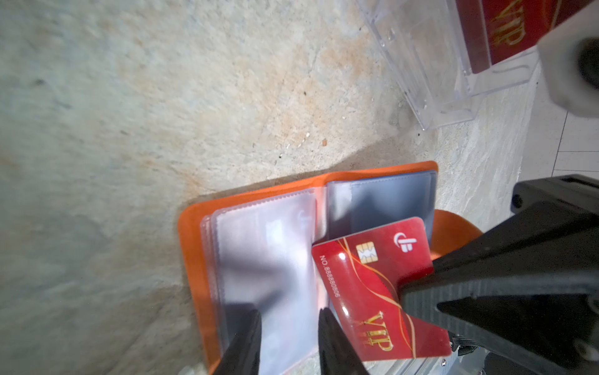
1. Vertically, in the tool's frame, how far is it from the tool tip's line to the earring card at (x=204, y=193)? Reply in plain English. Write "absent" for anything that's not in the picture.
absent
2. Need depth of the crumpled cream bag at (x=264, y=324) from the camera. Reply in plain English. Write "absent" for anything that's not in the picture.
absent
